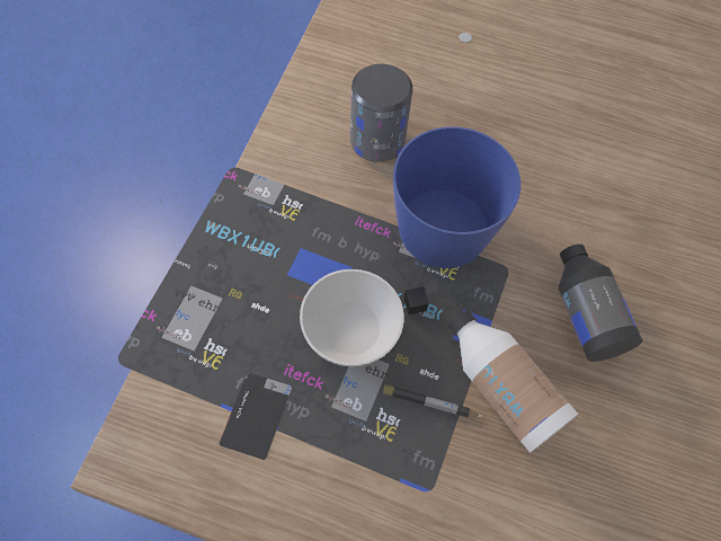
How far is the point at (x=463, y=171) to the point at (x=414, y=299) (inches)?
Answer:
7.0
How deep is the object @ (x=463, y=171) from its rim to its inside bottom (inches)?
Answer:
4.2
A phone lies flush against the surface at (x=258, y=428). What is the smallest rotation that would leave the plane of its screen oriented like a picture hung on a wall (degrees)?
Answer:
90
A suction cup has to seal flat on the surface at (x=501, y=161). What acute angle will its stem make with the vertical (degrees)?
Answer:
84
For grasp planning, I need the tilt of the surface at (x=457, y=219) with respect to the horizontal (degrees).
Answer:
0
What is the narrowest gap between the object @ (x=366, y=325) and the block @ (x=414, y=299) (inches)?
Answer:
0.7
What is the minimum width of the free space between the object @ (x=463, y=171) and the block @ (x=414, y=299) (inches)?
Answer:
1.4
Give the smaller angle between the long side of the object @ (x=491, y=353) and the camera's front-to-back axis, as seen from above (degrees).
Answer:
40
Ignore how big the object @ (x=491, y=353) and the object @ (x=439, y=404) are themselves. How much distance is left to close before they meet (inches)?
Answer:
0.7
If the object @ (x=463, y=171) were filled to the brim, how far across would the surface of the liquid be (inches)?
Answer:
5.4
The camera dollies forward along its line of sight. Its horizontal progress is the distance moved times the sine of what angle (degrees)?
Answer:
27
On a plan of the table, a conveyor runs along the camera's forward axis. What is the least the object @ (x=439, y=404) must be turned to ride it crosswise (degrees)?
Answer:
16
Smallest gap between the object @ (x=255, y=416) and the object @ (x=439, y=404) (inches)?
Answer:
4.0
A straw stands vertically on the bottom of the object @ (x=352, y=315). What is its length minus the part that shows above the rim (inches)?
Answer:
1.4
